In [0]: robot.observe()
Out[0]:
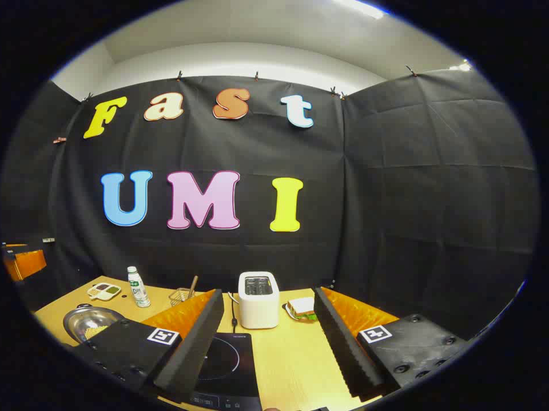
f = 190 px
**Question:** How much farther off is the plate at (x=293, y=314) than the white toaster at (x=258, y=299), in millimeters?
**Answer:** 70

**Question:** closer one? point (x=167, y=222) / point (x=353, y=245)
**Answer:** point (x=167, y=222)

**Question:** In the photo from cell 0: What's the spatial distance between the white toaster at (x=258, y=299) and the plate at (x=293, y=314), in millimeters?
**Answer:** 181

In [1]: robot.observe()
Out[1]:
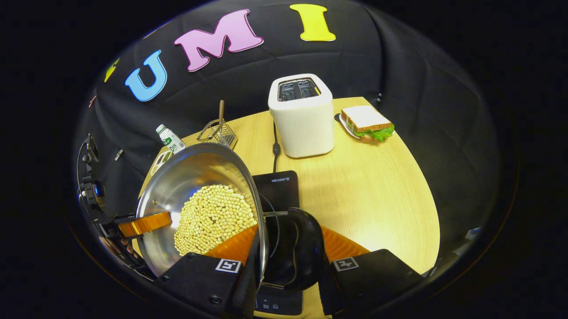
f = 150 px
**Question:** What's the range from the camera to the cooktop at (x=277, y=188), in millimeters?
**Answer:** 263

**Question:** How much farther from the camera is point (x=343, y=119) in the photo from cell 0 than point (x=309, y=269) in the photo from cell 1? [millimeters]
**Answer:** 1200

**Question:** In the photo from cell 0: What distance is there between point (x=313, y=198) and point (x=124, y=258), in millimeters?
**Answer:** 1237

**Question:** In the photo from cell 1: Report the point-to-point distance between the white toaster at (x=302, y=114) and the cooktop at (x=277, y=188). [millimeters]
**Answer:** 161

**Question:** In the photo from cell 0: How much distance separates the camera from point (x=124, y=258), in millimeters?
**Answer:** 755

